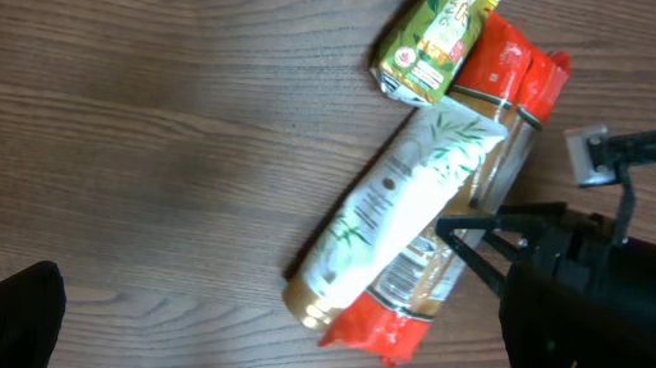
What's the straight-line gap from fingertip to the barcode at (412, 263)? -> My estimate: 26.3 cm.
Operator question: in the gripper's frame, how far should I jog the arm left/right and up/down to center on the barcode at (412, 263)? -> It's 10.8 cm right and 16.0 cm down.
